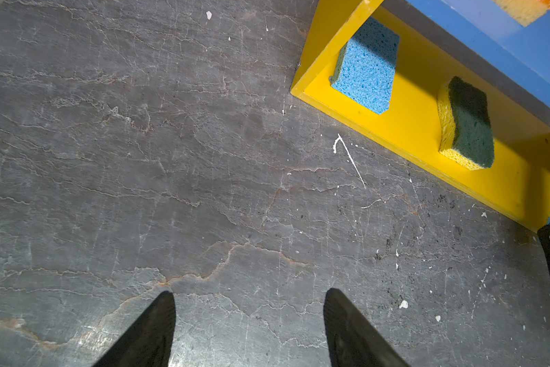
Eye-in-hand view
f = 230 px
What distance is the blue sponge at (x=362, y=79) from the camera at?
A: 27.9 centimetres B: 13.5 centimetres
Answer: A
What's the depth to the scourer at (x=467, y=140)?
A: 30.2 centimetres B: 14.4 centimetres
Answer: A
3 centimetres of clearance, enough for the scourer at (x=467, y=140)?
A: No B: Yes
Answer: A
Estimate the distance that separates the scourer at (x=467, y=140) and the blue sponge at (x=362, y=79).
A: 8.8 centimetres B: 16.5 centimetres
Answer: B
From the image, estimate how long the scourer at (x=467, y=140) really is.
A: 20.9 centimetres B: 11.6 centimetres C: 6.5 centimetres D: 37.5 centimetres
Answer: B
